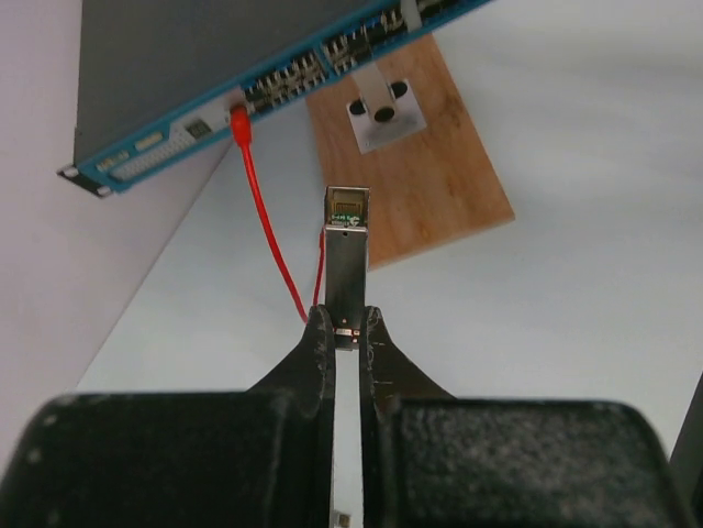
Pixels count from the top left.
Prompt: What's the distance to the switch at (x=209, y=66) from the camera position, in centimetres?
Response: The camera is 31.0 centimetres from the switch at (x=209, y=66).

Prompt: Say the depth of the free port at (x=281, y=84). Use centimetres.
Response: It's 30.5 centimetres away.

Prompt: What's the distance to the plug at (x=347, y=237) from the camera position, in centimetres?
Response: About 12.3 centimetres.

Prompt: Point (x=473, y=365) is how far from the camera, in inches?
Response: 18.5 inches or so.

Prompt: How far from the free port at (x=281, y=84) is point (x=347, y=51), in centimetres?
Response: My estimate is 5.2 centimetres.

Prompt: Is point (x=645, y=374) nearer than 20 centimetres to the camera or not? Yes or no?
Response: No.

